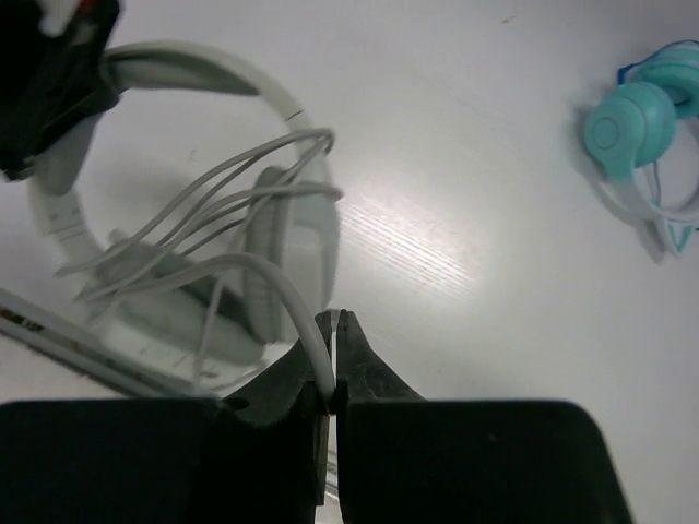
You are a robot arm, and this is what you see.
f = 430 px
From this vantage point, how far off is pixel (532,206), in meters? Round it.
Approx. 0.47 m
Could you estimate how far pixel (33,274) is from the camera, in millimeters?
Approx. 375 mm
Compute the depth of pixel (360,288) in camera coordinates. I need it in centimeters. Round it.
Approx. 43 cm
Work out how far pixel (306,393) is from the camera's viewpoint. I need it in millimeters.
Approx. 80 mm
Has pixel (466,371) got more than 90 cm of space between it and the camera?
No
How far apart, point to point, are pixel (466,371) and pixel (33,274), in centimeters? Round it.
Approx. 41 cm
